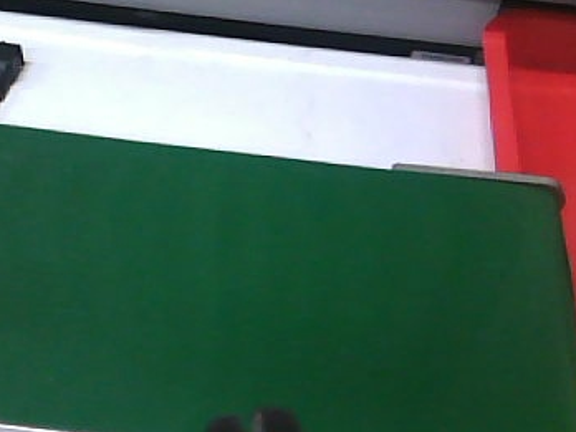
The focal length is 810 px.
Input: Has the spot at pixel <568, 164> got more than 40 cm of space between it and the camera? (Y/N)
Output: Y
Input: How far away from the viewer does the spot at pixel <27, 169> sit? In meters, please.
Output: Roughly 0.362 m from the viewpoint.
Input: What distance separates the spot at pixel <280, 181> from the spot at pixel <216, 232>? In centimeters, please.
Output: Approximately 4.2 cm.
